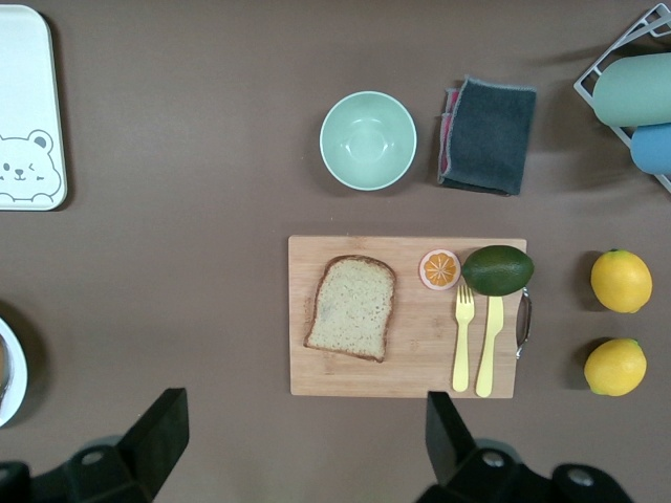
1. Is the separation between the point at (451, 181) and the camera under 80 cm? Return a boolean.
true
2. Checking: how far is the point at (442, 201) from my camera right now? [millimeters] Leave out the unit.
569
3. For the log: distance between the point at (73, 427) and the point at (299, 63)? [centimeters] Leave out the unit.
65.6
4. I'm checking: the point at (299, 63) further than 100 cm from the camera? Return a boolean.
false
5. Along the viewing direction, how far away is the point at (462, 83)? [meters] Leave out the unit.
0.543
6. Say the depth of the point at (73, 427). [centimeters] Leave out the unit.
64.0
